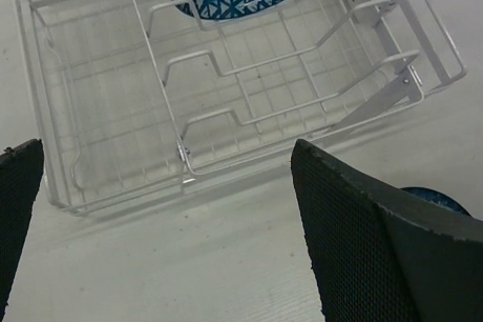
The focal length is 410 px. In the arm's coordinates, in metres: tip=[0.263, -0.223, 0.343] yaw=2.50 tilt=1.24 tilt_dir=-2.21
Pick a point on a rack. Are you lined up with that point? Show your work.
Rack: pixel (106, 111)
Spot straight below the gripper: (174, 239)
Offset right in the picture: about -0.084 m
Offset up in the picture: about 0.149 m
Picture right, in the arm's axes = (cos(yaw), sin(yaw)) = (cos(2.50), sin(2.50)) = (-0.801, 0.598)
Picture up, in the arm's axes = (-sin(yaw), cos(yaw)) = (-0.598, -0.801)
Move = offset right * picture right + offset up * picture up = -0.084 * (-0.801, 0.598) + 0.149 * (-0.598, -0.801) = (-0.022, -0.170) m
Goal = tip + move = (0.263, -0.223) + (-0.022, -0.170) = (0.241, -0.393) m
Distance to move = sqrt((-0.022)^2 + (-0.170)^2) = 0.171 m
Lined up (within 0.02 m)? 0.171 >= 0.02, so no
